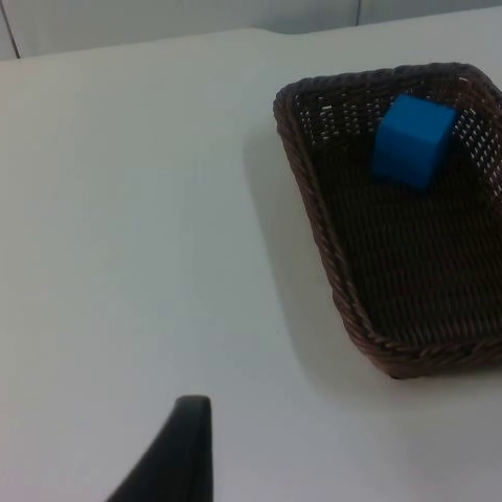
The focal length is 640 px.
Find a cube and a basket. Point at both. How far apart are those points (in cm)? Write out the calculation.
Cube: at (413, 140), depth ≈ 51.3 cm
Basket: at (309, 210), depth ≈ 46.7 cm
Offset in the image plane ≈ 10.7 cm
Depth offset = 51.3 − 46.7 = 4.6 cm
Straight-line distance = √(offset in the image plane² + depth offset²) = √(10.7² + 4.6²) = 11.6 cm
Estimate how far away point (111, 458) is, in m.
0.415
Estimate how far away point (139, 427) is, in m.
0.428
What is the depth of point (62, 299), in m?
0.499
